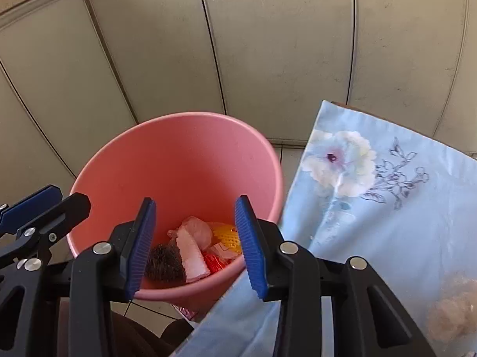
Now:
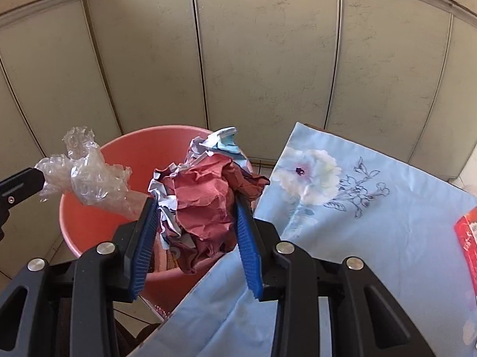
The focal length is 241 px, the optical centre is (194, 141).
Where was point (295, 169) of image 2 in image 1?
[326, 156]
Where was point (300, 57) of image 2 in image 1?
[316, 29]
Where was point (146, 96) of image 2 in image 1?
[158, 83]
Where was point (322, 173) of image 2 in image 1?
[356, 158]
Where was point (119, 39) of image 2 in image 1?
[124, 26]
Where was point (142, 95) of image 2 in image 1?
[154, 81]
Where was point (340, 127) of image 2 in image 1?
[363, 102]
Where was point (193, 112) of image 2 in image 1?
[209, 95]
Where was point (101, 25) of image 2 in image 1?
[104, 15]
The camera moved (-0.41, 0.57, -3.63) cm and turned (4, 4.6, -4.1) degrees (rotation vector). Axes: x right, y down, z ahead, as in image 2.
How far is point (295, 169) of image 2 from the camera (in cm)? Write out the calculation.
Match in image 1: (326, 156)
Lens distortion: too large to triangulate
Depth ≈ 25.2 cm
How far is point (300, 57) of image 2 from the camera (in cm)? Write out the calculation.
Match in image 1: (316, 29)
Lens distortion: too large to triangulate
Depth ≈ 59.3 cm
